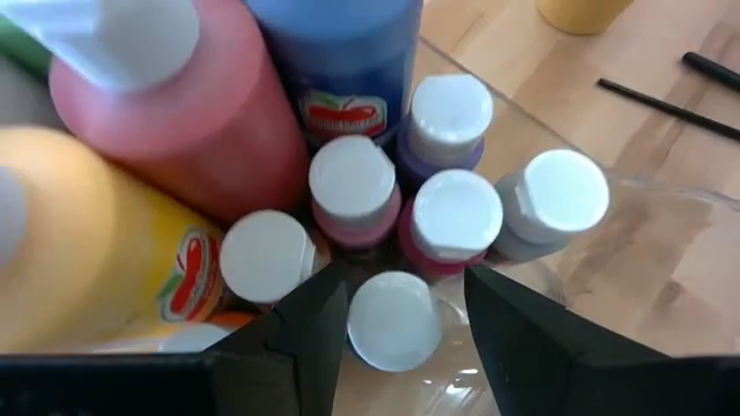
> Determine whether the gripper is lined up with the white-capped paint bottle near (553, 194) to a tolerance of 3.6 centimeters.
no
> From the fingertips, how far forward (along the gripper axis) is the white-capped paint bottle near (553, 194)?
1.1 centimeters
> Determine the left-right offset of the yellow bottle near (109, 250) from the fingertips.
6.6 centimeters left
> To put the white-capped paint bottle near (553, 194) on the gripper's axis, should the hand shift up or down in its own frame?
up
